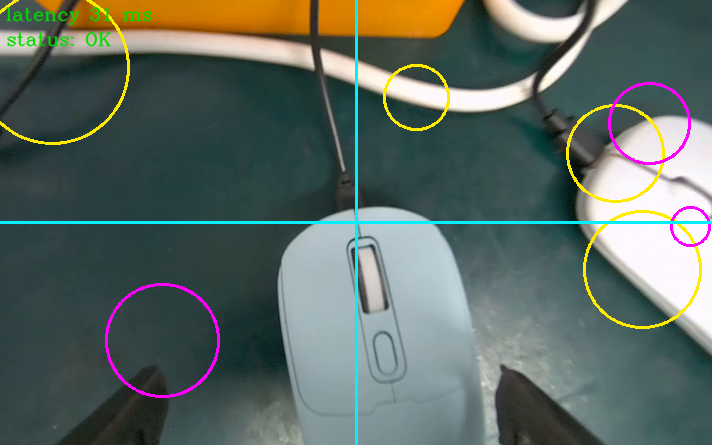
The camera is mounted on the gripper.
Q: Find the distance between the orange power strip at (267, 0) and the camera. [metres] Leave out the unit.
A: 0.107
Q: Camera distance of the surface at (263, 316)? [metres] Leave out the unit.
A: 0.127
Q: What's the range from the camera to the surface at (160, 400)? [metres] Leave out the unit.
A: 0.092
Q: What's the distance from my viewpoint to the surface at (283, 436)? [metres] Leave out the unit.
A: 0.127
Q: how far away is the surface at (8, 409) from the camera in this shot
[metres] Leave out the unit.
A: 0.119
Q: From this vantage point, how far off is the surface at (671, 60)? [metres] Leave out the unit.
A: 0.141
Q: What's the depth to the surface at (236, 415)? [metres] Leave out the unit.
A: 0.126
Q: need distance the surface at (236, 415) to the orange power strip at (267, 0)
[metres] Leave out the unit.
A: 0.136
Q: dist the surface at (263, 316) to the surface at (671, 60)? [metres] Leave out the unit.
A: 0.183
